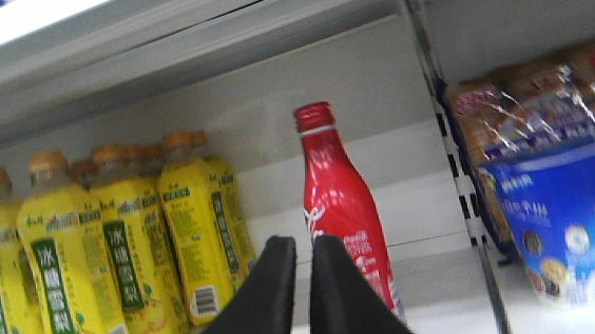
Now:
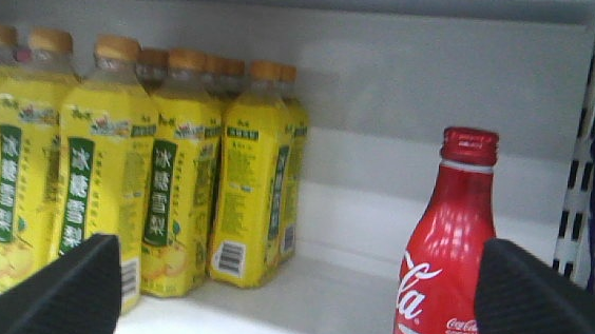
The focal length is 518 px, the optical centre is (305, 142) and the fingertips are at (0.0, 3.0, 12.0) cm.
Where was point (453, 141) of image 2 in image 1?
[300, 117]
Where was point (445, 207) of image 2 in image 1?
[312, 163]
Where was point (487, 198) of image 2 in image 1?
[338, 145]
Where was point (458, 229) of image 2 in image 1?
[324, 174]
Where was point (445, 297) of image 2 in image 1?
[335, 224]
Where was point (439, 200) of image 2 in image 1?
[308, 162]
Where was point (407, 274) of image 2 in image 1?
[308, 222]
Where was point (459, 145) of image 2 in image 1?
[304, 118]
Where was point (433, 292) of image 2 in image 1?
[325, 224]
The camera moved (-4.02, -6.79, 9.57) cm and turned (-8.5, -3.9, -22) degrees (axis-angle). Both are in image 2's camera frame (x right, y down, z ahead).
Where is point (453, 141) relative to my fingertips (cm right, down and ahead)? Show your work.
Same point in image 1: (300, 117)
Lens distortion: small
With the camera's turn undone = (300, 117) rotated by (8.5, 3.9, 22) degrees = (359, 47)
Disparity in x = 359 - 453 = -94 px
Pixels from centre = 359 - 305 = 54 px
Depth = (focal length * move right - pixels from centre * move ahead) / disparity = (518 * (-4.02) - 54 * 9.57) / (-94) = (-2082.36 - 516.78) / (-94) = -2599.14 / (-94) = 27.7 cm
Right of the camera = (x - centre x) * depth / focal length = (453 - 305) * 27.7 / 518 = 7.9 cm
Down from the camera = (y - centre y) * depth / focal length = (141 - 142) * 27.7 / 518 = -0.1 cm
From the fingertips = (right, down, depth) - fingertips = (7.9, -0.1, 27.7) - (0.0, 3.0, 12.0) = (7.9, -3.1, 15.7) cm
Would closing now pinch that exact spot? no
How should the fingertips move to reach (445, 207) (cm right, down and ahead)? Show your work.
Same point in image 1: (312, 163)
Lens distortion: small
With the camera's turn undone = (312, 163) rotated by (8.5, 3.9, 22) degrees = (353, 96)
Disparity in y = 96 - 207 = -111 px
Pixels from centre = 96 - 142 = -46 px
Depth = (focal length * move down - pixels from centre * move ahead) / disparity = (518 * (-6.79) - (-46) * 9.57) / (-111) = (-3517.22 - (-440.22)) / (-111) = -3077 / (-111) = 27.7 cm
Right of the camera = (x - centre x) * depth / focal length = (445 - 305) * 27.7 / 518 = 7.5 cm
Down from the camera = (y - centre y) * depth / focal length = (207 - 142) * 27.7 / 518 = 3.5 cm
From the fingertips = (right, down, depth) - fingertips = (7.5, 3.5, 27.7) - (0.0, 3.0, 12.0) = (7.5, 0.5, 15.7) cm
Would closing now pinch that exact spot? no
